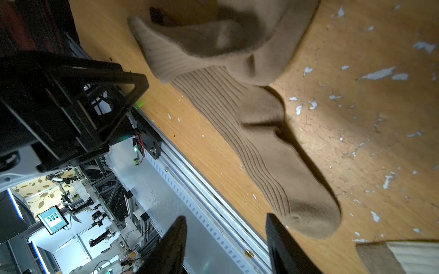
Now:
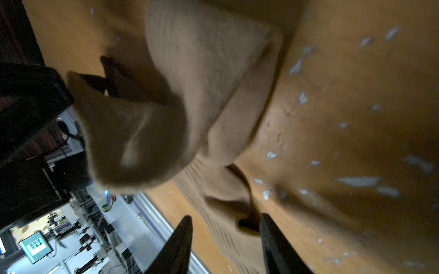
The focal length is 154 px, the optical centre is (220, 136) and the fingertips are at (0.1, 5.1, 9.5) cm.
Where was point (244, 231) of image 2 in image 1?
[281, 139]
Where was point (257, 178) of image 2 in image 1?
[292, 96]
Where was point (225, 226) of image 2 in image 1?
[260, 144]
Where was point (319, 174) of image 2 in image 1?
[347, 77]
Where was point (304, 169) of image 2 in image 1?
[335, 76]
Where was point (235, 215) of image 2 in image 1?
[272, 127]
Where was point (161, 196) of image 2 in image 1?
[192, 143]
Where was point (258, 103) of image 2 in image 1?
[304, 21]
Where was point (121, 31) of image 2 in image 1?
out of view
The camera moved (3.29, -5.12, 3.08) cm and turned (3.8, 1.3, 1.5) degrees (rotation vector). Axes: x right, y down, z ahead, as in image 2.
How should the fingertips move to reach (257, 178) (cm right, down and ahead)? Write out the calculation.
Same point in image 1: (292, 96)
Lens distortion: small, but non-square pixels can throw off triangulation
Estimated depth ≈ 10.3 cm
Right of the camera ≈ 2.5 cm
Down from the camera ≈ 2.6 cm
From the fingertips = (right, down, depth) - fingertips = (2.5, 2.6, 10.3) - (0.1, 5.1, 9.5) = (2.4, -2.5, 0.8) cm
Would the fingertips close on that exact spot? no
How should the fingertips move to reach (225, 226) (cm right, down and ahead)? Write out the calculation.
Same point in image 1: (260, 144)
Lens distortion: small, but non-square pixels can throw off triangulation
Estimated depth ≈ 13.0 cm
Right of the camera ≈ 0.5 cm
Down from the camera ≈ 7.1 cm
From the fingertips = (right, down, depth) - fingertips = (0.5, 7.1, 13.0) - (0.1, 5.1, 9.5) = (0.4, 2.0, 3.5) cm
Would the fingertips close on that exact spot? no
